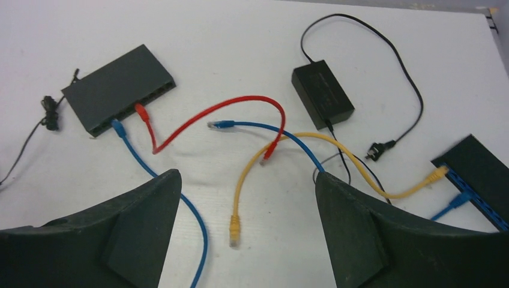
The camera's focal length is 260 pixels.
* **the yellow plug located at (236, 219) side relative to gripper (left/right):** left
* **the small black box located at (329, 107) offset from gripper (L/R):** right by 12.2 cm
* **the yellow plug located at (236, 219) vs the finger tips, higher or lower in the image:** lower
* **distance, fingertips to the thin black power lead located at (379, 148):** 30.7 cm
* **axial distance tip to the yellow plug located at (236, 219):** 7.0 cm
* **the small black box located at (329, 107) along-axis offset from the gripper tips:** 21.8 cm
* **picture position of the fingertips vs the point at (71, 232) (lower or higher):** higher
